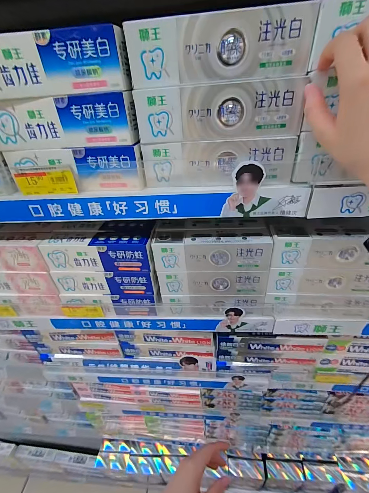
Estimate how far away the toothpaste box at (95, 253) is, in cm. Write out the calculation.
Endpoints: (40, 253), (151, 253)
True span ≈ 19.4 cm
Span in the image = 151 − 40 = 111 px
Focal length ≈ 240 px
Depth = focal length × true span / span in the image = 240 × 19.4 / 111 = 41.9 cm
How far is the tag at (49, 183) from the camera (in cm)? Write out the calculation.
Endpoints: (15, 183), (75, 181)
True span ≈ 8.1 cm
Span in the image = √((75 − 15)² + (183 − 181)²) = 60 px
Depth = focal length × true span / span in the image = 240 × 8.1 / 60 = 32.4 cm
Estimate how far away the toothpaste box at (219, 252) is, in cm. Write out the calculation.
Endpoints: (152, 251), (271, 254)
True span ≈ 20.0 cm
Span in the image = √((271 − 152)² + (254 − 251)²) = 119 px
Depth = focal length × true span / span in the image = 240 × 20.0 / 119 = 40.3 cm
